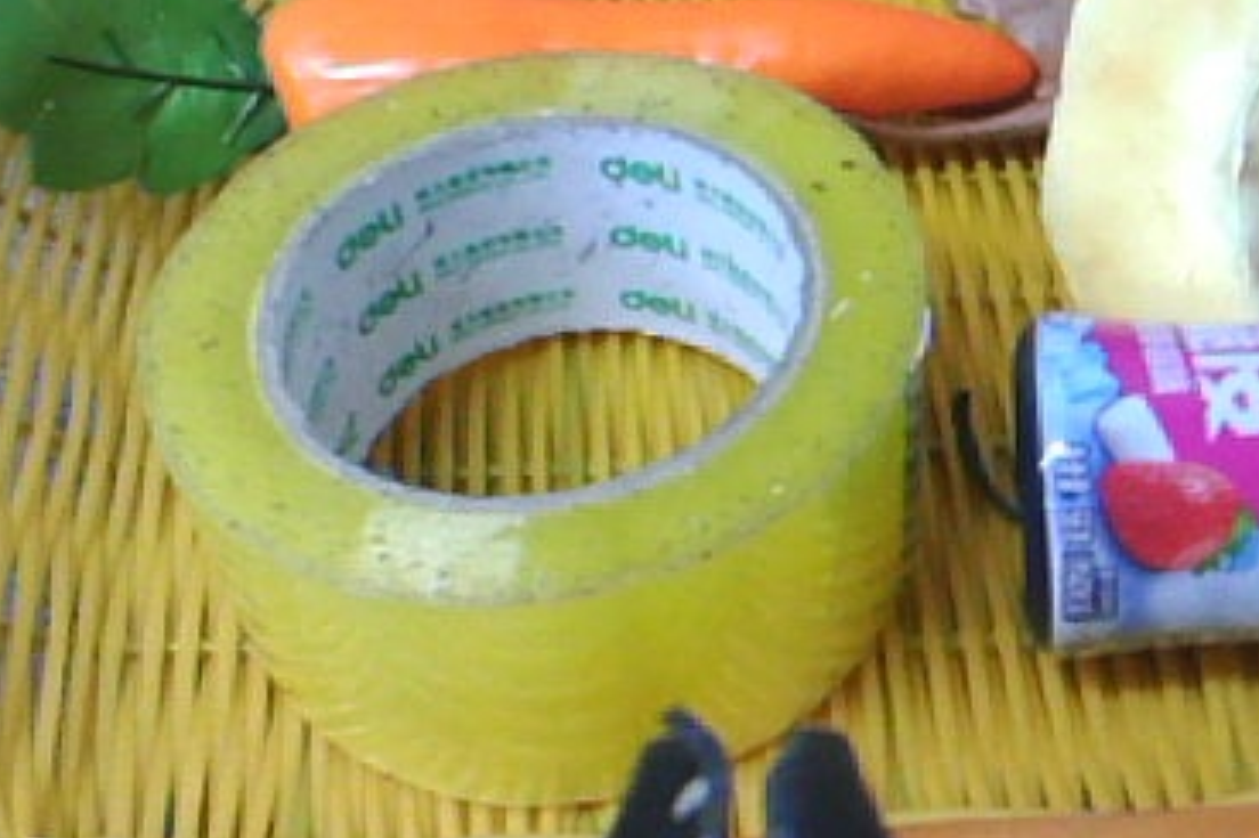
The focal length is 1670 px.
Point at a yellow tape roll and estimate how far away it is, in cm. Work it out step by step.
Location: (494, 648)
Endpoints: (209, 540), (925, 296)
Span in pixels = sqrt((925 - 209)**2 + (540 - 296)**2) = 756 px
Physical span ~ 10.1 cm
Distance = focal length * physical span / span in pixels = 1670 * 10.1 / 756 = 22.3 cm
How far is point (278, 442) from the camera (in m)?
0.223
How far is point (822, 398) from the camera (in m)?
0.222
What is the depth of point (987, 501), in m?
0.273
